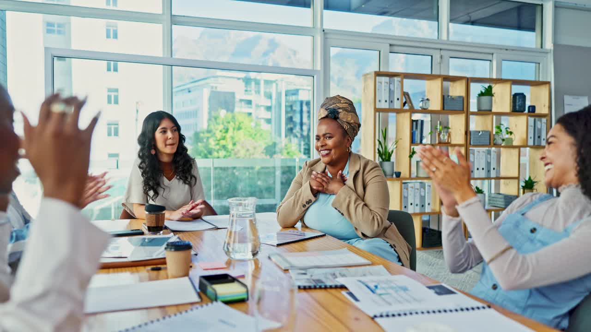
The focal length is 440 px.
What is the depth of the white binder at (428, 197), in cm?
517.2
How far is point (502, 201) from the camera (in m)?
5.496
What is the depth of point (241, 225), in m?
1.497
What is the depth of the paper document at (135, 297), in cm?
113.3
